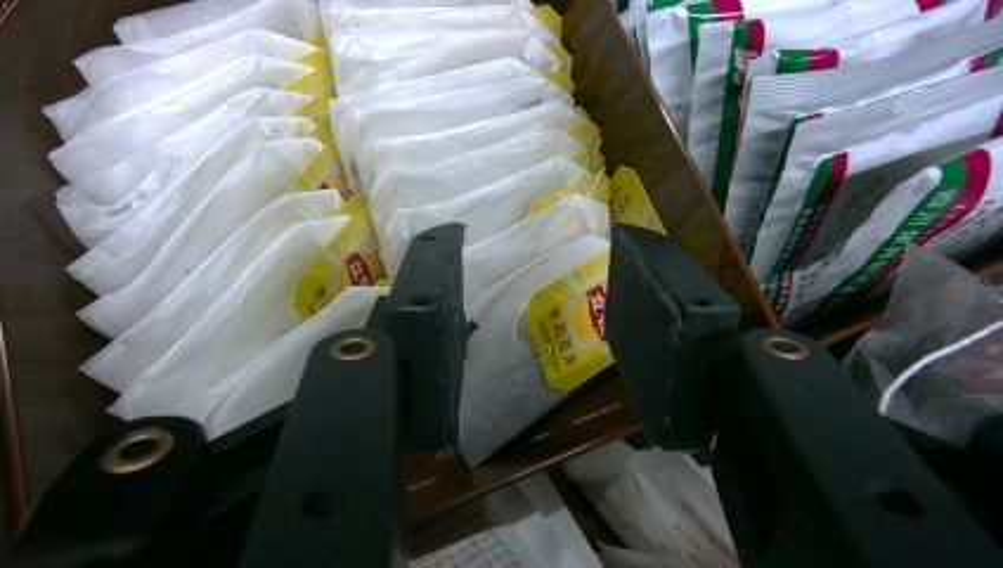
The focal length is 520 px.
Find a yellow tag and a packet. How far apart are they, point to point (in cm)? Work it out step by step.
Yellow tag: pixel (566, 313), depth ~ 11.4 cm
Packet: pixel (784, 98), depth ~ 10.3 cm
Offset across the image ~ 6.1 cm
Depth offset = 11.4 - 10.3 = 1.1 cm
Straight-line distance = sqrt(offset across the image**2 + depth offset**2) = sqrt(6.1**2 + 1.1**2) = 6.2 cm
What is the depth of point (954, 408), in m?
0.086
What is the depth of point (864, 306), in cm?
12.4
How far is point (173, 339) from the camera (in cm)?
10.0
